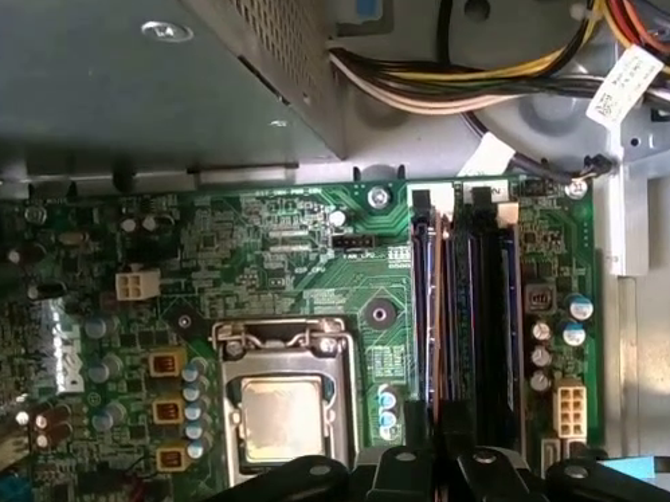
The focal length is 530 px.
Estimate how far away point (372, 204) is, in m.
0.196
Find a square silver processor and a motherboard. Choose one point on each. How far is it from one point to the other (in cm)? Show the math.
Square silver processor: pixel (279, 407), depth ≈ 19.8 cm
Motherboard: pixel (179, 345), depth ≈ 20.3 cm
Gap across the image ≈ 4.5 cm
Depth gap = 20.3 − 19.8 = 0.5 cm
Total distance = √(gap across the image² + depth gap²) = √(4.5² + 0.5²) = 4.5 cm
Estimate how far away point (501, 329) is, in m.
0.183
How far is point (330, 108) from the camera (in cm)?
17.5
